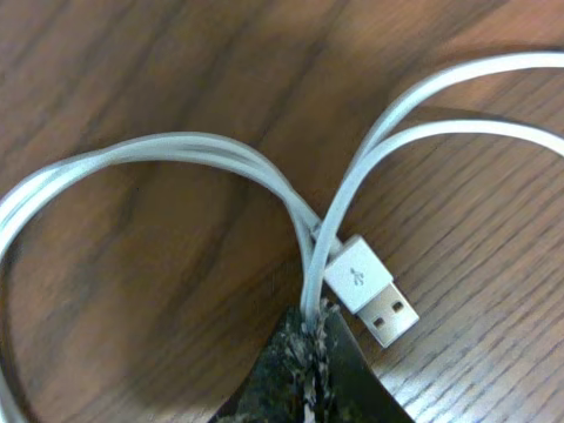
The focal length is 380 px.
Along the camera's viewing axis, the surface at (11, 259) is 0.101 meters out.
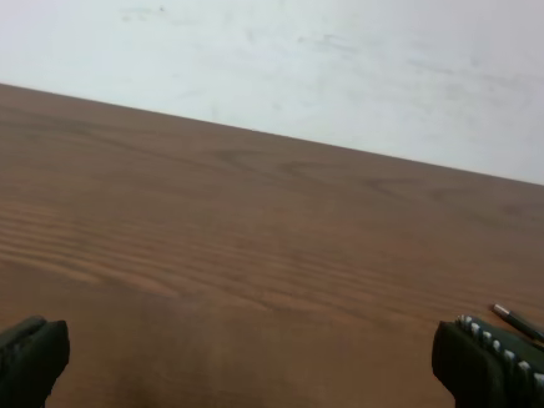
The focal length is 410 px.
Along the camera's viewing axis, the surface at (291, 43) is 0.546 meters out.
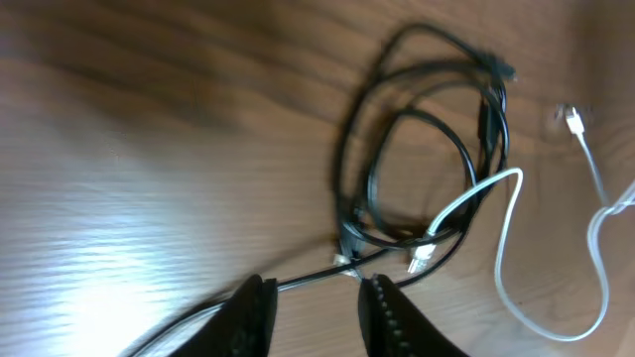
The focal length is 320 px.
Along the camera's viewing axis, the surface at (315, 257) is 0.191 meters out.
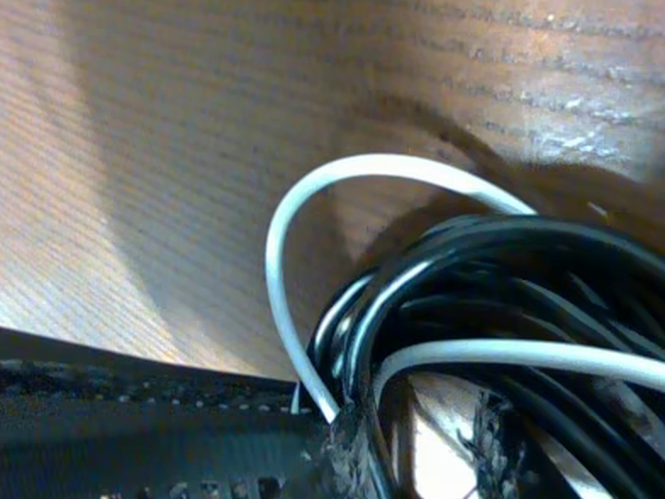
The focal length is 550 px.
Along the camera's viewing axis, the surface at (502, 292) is 0.079 meters out.
